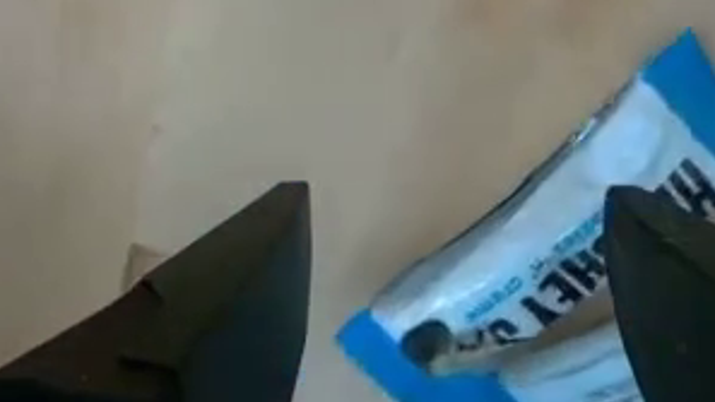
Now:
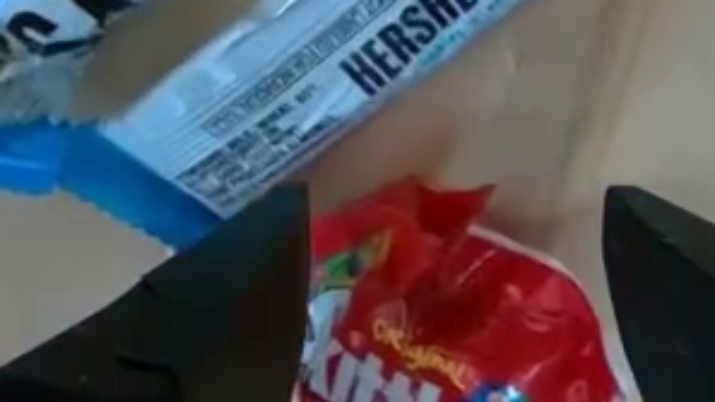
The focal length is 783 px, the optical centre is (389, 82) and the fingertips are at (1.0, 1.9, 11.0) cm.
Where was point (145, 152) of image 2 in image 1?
out of view
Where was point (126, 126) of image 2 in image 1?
[526, 388]
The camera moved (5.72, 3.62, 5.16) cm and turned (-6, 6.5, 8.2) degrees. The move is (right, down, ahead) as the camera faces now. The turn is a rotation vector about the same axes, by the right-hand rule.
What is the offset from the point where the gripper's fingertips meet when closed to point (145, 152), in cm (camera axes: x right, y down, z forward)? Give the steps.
In image 1: out of view, so can't triangulate
Estimated depth ~ 12.1 cm
Right of the camera = (x - centre x) * depth / focal length = (145 - 389) * 12.1 / 783 = -3.8 cm
Down from the camera = (y - centre y) * depth / focal length = (152 - 82) * 12.1 / 783 = 1.1 cm
From the fingertips = (right, down, depth) - fingertips = (-3.8, 1.1, 12.1) - (1.0, 1.9, 11.0) = (-4.8, -0.8, 1.1) cm
Is that point where the fingertips would close? maybe
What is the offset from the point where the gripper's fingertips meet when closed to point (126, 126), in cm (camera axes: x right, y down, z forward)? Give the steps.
In image 1: (526, 388)
Lens distortion: small
Corrected for the turn = (526, 388) rotated by (6, -6.5, -8.2) degrees = (467, 278)
Disparity in x = 467 - 126 = 341 px
Pixels from centre = 467 - 389 = 78 px
Depth = (focal length * move right - pixels from centre * move ahead) / disparity = (783 * 5.72 - 78 * 5.16) / 341 = (4478.76 - 402.48) / 341 = 4076.28 / 341 = 12.0 cm
Right of the camera = (x - centre x) * depth / focal length = (126 - 389) * 12.0 / 783 = -4.0 cm
Down from the camera = (y - centre y) * depth / focal length = (126 - 82) * 12.0 / 783 = 0.7 cm
From the fingertips = (right, down, depth) - fingertips = (-4.0, 0.7, 12.0) - (1.0, 1.9, 11.0) = (-5.0, -1.2, 1.0) cm
Is that point where the fingertips would close? no
